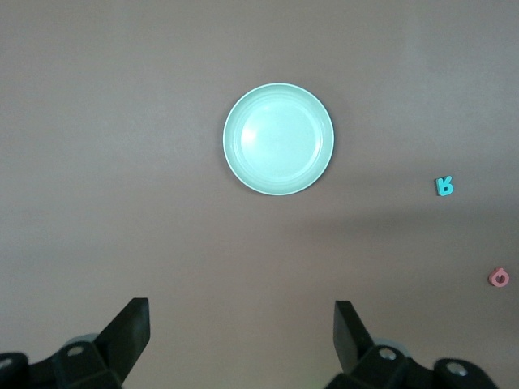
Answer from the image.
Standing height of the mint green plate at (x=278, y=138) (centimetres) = 2.1
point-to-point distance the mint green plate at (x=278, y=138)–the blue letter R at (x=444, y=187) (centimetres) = 32.9
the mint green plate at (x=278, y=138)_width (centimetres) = 19.7
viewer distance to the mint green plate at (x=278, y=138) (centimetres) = 58.4
